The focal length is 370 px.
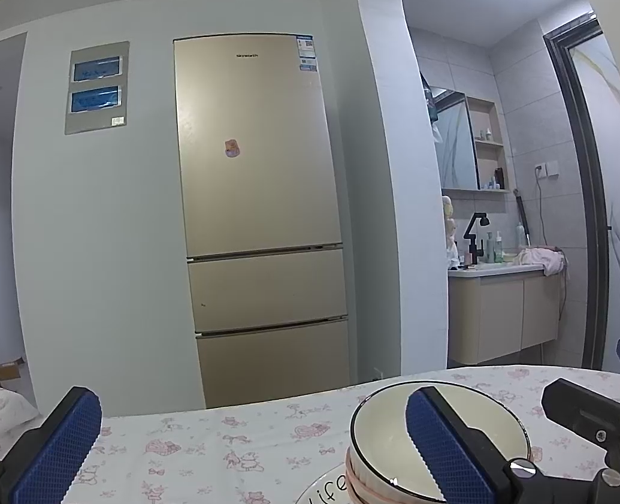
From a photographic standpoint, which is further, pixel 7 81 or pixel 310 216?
pixel 7 81

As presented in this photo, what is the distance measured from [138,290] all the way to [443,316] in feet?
4.439

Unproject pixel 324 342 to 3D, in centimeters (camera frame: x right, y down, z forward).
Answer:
(5.5, 30.8, 123.8)

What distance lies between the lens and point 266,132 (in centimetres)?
120.6

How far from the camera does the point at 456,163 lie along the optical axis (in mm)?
2027

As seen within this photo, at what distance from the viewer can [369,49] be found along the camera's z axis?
1.406 m

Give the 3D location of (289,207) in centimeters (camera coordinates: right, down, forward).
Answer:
(-6.8, -14.9, 122.0)

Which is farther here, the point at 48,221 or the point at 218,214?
the point at 48,221

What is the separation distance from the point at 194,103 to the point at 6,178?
309.1 cm

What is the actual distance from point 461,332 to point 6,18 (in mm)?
2941

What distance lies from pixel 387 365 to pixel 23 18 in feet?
8.852

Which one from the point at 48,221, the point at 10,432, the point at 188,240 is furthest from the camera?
the point at 48,221

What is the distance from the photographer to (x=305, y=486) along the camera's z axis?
1.019 feet

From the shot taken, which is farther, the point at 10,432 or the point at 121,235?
the point at 121,235

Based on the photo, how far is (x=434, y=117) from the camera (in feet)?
5.153

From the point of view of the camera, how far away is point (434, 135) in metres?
1.624

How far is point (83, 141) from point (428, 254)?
1.651m

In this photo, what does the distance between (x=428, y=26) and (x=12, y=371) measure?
171.83 inches

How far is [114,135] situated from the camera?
152.8 centimetres

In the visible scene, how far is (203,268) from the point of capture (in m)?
1.141

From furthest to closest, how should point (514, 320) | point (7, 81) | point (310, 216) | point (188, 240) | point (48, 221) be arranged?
1. point (7, 81)
2. point (514, 320)
3. point (48, 221)
4. point (310, 216)
5. point (188, 240)

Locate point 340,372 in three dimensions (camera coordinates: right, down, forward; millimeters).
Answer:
(116, 422, 1258)

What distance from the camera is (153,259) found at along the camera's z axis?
1.575 m
